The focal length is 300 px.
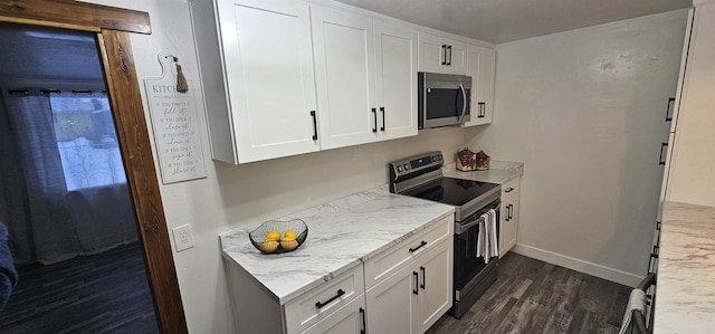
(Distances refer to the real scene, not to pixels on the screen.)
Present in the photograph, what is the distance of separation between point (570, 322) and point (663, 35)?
7.05ft

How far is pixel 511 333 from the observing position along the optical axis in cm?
204

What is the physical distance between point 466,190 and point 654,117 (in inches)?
58.0

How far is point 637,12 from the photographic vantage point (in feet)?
6.84

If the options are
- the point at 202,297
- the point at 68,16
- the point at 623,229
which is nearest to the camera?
the point at 68,16

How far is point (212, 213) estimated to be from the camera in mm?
1539

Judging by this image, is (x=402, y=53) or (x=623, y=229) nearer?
(x=402, y=53)

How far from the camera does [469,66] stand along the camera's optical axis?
2.57 m

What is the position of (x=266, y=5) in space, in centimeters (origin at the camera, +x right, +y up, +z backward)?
(-40, 71, -131)

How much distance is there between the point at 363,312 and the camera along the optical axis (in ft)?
4.83

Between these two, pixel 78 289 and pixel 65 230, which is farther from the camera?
pixel 65 230

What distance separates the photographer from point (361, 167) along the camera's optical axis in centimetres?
223

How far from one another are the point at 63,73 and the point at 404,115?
3.75 metres

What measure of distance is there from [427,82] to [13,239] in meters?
4.79

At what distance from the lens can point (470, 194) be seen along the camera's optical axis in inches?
88.4

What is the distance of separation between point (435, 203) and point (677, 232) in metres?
1.17

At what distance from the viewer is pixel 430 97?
7.19 feet

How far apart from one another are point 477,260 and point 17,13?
276 cm

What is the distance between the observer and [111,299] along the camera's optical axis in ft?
8.90

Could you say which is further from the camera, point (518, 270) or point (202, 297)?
point (518, 270)

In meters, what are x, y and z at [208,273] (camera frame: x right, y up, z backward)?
(-0.77, -0.55, -1.54)

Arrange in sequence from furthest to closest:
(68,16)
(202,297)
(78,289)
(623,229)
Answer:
(78,289) > (623,229) > (202,297) > (68,16)

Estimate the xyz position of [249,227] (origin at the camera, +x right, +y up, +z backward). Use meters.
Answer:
(-0.60, -0.34, -1.67)
